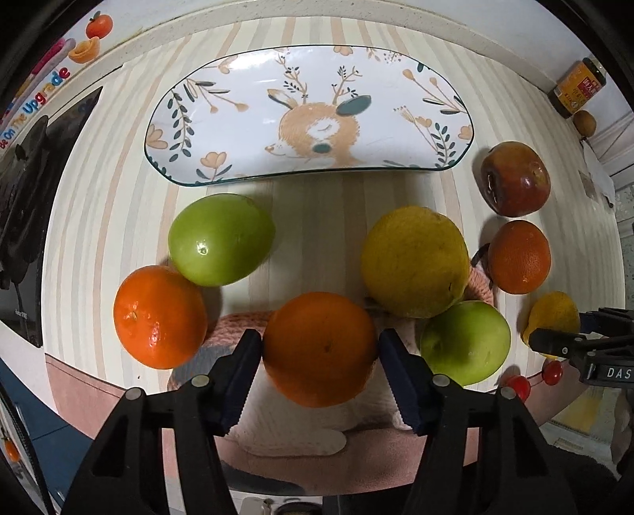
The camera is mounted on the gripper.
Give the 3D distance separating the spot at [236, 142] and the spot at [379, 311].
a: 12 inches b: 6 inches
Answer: b: 6 inches
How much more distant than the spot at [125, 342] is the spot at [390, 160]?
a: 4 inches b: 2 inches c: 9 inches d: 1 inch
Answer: b: 2 inches
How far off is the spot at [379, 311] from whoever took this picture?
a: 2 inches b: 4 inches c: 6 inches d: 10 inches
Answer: c: 6 inches
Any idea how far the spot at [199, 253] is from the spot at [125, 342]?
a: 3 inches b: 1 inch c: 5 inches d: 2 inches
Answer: a: 3 inches
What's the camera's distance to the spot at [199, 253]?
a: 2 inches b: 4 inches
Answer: b: 4 inches
